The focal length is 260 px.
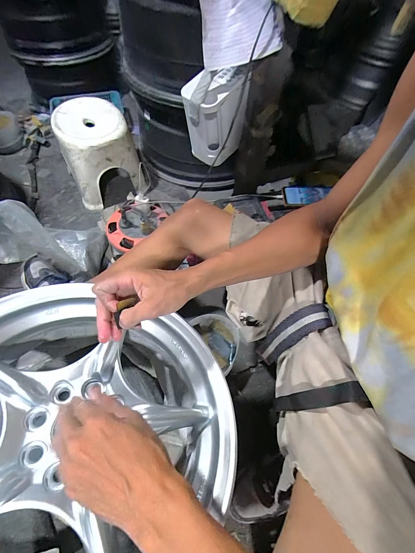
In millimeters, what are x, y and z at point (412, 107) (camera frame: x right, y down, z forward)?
(169, -138, 230)

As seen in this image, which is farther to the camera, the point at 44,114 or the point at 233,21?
the point at 44,114

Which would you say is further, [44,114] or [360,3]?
[44,114]

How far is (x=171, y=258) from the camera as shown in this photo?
599 mm

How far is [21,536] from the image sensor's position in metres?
0.338

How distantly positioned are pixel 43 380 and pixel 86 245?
0.505 metres

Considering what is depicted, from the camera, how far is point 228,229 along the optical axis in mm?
538

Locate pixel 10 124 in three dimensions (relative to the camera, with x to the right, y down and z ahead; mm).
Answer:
(-754, -574, 993)

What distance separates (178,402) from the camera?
17.27 inches

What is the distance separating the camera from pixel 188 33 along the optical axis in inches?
25.41

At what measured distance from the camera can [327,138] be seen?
113.4cm

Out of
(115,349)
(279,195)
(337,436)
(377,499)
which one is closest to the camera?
(377,499)

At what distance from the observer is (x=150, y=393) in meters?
0.486

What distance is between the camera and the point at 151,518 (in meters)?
0.185

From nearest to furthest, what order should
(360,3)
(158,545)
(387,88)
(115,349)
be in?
1. (158,545)
2. (115,349)
3. (360,3)
4. (387,88)

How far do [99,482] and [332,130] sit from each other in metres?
1.334

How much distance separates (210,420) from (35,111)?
54.43 inches

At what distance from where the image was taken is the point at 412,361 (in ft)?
0.801

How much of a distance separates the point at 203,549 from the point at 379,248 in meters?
0.319

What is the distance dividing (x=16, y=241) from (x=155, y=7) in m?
0.647

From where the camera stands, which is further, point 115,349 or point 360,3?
point 360,3

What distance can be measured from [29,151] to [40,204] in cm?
26.6

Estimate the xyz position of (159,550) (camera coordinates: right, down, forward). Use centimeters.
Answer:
(-3.6, 20.6, 17.6)
